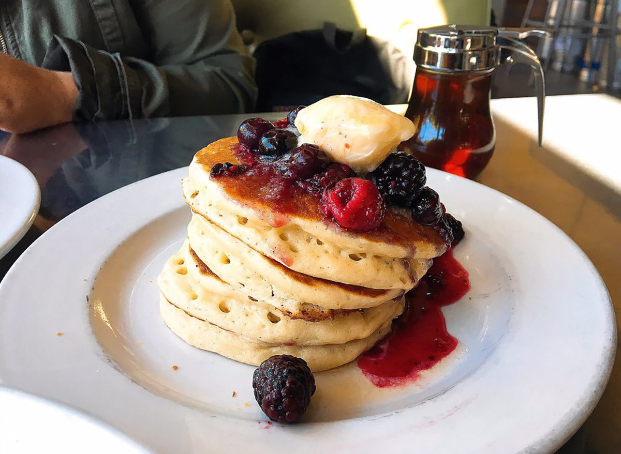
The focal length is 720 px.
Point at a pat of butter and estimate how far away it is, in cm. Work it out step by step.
Location: (353, 130)
Edge pixels: (295, 120), (410, 137)
Size in pixels = sqrt((410 - 295)**2 + (137 - 120)**2) = 116 px
Real size ~ 5.9 cm
Depth = focal length * real size / size in pixels = 720 * 5.9 / 116 = 36.6 cm
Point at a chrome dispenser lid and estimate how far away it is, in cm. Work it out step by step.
Location: (478, 53)
Edge pixels: (418, 38), (542, 67)
Size in pixels = sqrt((542 - 418)**2 + (67 - 38)**2) = 127 px
Real size ~ 8.4 cm
Depth = focal length * real size / size in pixels = 720 * 8.4 / 127 = 47.6 cm
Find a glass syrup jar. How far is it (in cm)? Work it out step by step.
Location: (462, 94)
Edge pixels: (434, 167), (487, 27)
Size in pixels = sqrt((487 - 434)**2 + (167 - 27)**2) = 150 px
Real size ~ 10.3 cm
Depth = focal length * real size / size in pixels = 720 * 10.3 / 150 = 49.4 cm
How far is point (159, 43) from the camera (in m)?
0.73
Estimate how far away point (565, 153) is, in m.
0.62
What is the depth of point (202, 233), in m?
0.40
